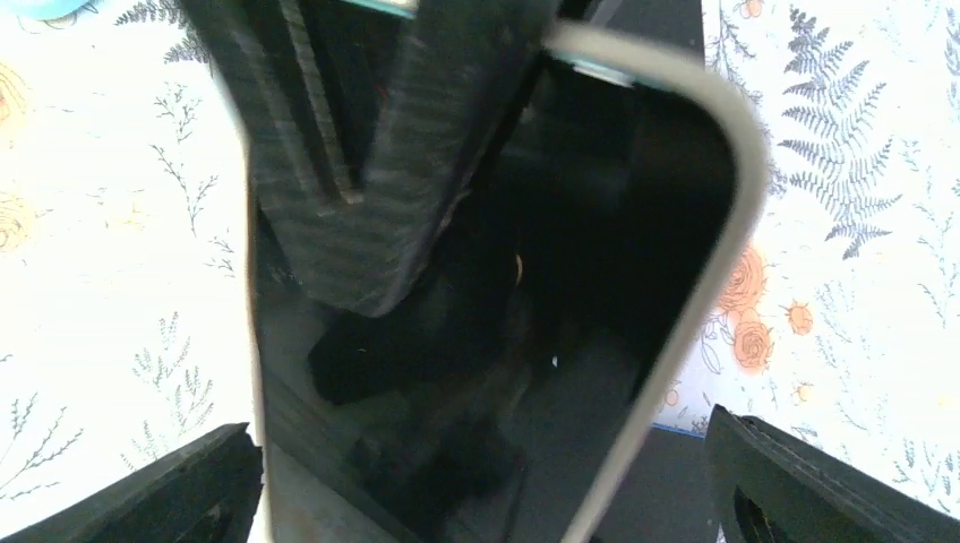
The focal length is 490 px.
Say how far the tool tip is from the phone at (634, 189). approx. 59 mm
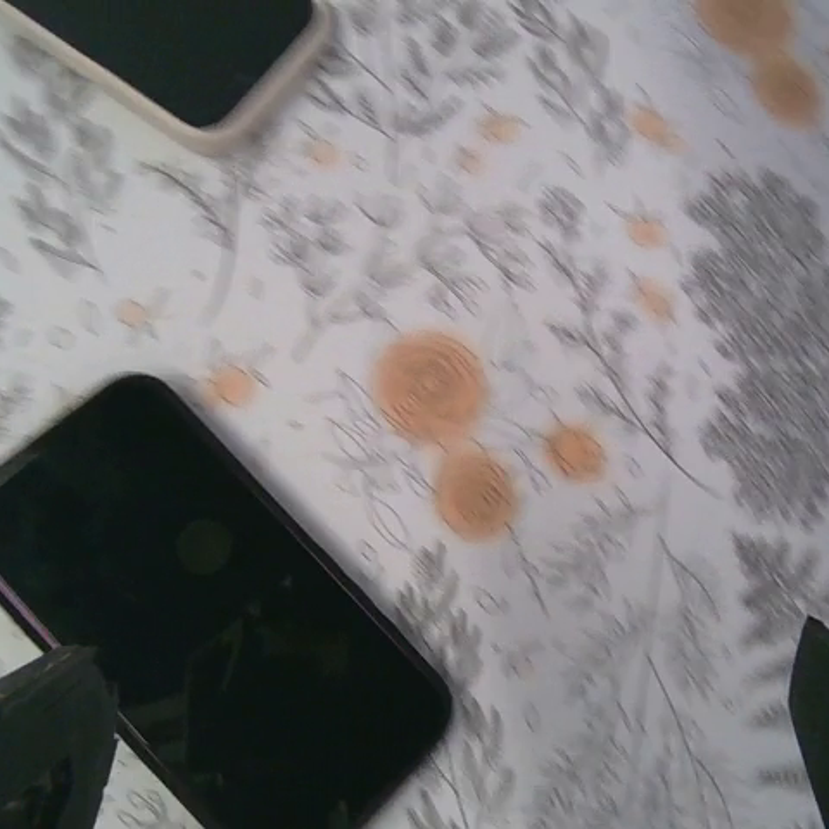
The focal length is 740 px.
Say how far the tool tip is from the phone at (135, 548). approx. 160 mm
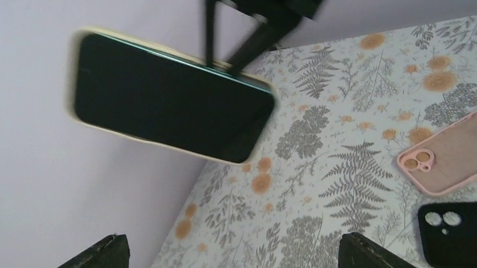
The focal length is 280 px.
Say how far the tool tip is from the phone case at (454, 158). approx. 392 mm
